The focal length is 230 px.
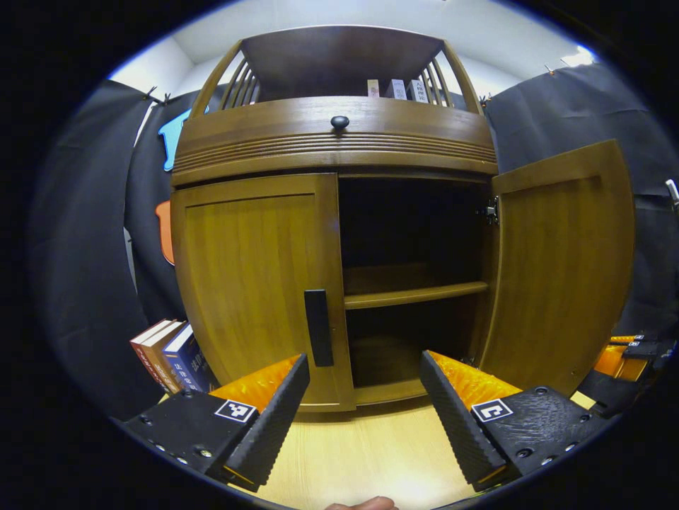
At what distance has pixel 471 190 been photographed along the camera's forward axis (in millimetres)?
376

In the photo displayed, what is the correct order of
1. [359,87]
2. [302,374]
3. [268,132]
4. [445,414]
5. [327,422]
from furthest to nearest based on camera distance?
[359,87] > [327,422] > [268,132] > [302,374] > [445,414]

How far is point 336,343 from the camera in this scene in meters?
0.353

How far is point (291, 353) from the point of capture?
35.4cm

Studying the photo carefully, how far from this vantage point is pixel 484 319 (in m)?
0.365

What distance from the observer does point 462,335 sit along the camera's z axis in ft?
1.486

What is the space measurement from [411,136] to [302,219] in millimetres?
222

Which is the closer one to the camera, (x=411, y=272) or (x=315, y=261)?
(x=315, y=261)

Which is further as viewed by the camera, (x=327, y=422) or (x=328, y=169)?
(x=327, y=422)

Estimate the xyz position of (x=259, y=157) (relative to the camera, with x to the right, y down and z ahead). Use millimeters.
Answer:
(-120, -156, 284)

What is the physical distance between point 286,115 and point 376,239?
45.0 cm

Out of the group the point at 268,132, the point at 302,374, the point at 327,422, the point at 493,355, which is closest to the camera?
the point at 302,374

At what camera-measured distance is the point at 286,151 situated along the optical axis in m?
0.287

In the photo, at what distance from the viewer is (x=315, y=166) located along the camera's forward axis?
0.294 meters

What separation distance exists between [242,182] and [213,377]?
521 mm

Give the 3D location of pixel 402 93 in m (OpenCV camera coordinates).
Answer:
(0.159, -0.542, 0.484)

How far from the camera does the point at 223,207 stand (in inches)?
11.61

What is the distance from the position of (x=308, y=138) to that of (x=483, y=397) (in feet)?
1.187

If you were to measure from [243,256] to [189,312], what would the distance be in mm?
162

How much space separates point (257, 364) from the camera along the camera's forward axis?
1.171ft

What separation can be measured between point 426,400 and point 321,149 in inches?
25.40

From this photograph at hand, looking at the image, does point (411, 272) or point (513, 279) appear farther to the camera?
point (411, 272)

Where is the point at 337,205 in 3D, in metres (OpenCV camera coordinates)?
(-0.005, -0.080, 0.312)
